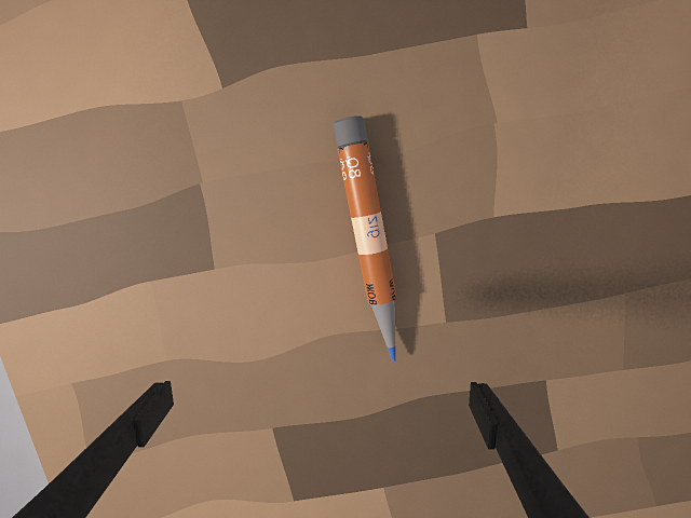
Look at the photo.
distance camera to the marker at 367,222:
17 centimeters
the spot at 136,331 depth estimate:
20 centimeters
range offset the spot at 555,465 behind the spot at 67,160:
3 centimeters
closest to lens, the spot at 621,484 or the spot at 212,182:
the spot at 212,182
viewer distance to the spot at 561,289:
19 centimeters
